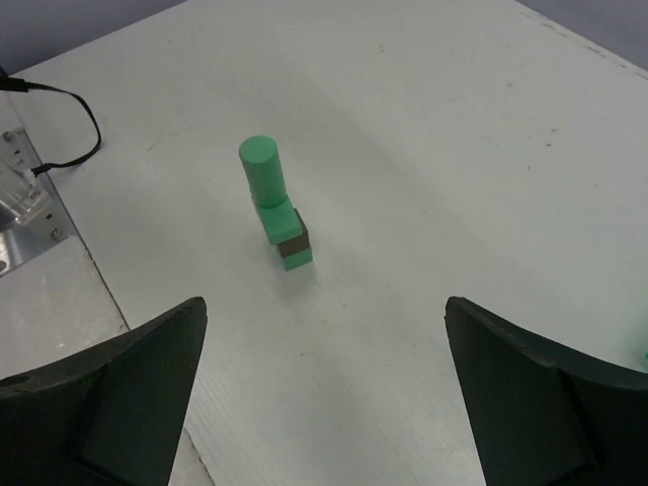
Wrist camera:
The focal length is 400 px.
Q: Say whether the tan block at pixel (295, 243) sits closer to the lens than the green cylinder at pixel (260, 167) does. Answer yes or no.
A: no
